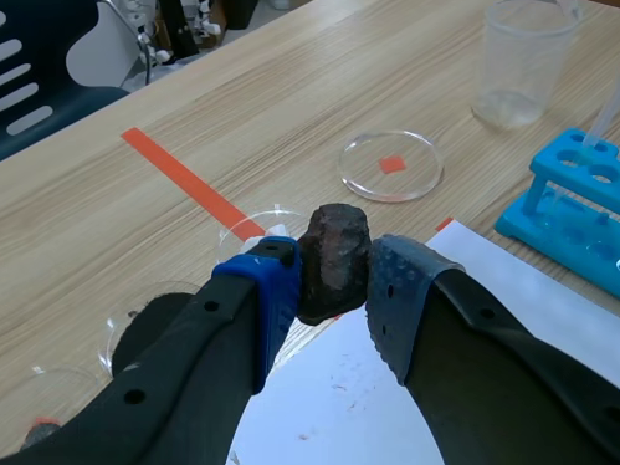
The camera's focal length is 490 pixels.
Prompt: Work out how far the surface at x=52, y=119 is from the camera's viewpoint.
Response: 101.4 centimeters

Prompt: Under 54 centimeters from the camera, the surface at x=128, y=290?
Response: Yep

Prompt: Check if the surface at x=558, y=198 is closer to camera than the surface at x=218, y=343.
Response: Nope

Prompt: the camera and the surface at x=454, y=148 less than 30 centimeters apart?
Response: Nope

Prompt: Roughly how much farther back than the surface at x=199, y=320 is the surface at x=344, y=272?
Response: 5.3 centimeters

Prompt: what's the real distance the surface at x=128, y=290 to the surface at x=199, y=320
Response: 29.5 centimeters

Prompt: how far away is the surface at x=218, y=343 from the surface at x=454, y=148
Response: 40.4 centimeters

